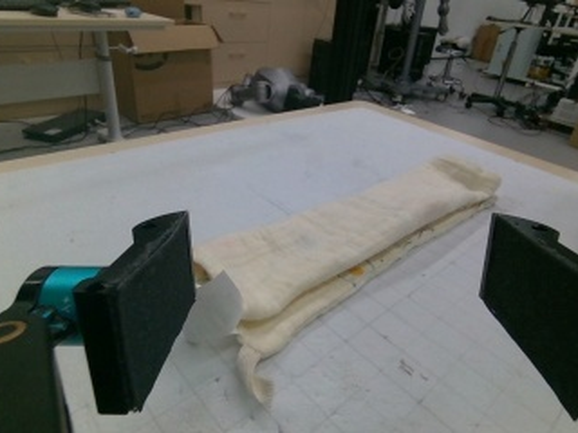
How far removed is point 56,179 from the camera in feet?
1.139

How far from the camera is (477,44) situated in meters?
3.715

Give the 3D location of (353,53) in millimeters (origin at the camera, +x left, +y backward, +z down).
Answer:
(-241, -1457, -612)

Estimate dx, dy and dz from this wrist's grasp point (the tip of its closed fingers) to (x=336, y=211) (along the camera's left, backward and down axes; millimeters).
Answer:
(-24, -185, -11)

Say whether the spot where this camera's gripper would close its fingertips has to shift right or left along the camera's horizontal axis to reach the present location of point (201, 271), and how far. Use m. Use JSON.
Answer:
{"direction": "left", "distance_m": 0.063}

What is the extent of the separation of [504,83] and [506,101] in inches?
23.84

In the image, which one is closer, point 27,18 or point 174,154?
point 174,154

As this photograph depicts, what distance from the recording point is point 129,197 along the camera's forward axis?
330 mm

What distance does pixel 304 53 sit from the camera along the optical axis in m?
3.247

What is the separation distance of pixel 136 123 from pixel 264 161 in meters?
2.151

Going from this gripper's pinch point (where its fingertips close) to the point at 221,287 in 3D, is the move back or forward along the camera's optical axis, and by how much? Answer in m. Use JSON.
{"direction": "forward", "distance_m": 0.075}

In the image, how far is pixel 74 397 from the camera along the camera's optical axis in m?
0.177

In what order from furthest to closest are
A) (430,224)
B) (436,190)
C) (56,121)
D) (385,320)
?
(56,121) → (436,190) → (430,224) → (385,320)

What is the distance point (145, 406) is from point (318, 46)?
3230 millimetres

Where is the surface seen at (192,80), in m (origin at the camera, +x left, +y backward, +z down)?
(0.597, -2.441, -0.845)

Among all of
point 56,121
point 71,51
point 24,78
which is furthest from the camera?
point 56,121

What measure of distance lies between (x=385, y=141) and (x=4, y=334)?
488 millimetres

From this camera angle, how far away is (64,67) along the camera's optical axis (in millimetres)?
1687

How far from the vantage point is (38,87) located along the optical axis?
1.657m

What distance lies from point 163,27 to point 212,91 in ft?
3.672

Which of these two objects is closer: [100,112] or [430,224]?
[430,224]

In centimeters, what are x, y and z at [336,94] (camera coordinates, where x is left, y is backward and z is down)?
(-18.9, -153.3, -47.9)

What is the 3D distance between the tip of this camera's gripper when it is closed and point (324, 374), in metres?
0.111

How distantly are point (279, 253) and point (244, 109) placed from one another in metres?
2.513

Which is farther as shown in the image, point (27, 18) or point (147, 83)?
point (147, 83)

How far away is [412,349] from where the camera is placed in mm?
215

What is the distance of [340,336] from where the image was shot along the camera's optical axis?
21.9 cm
